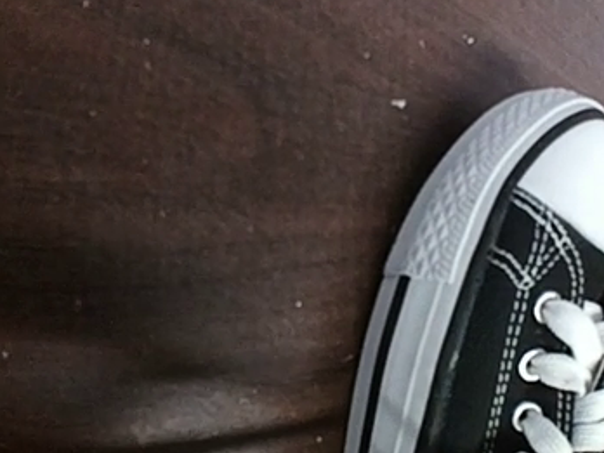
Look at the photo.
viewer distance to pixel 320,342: 0.145 metres
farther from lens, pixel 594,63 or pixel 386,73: Pixel 594,63
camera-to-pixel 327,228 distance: 0.146 metres
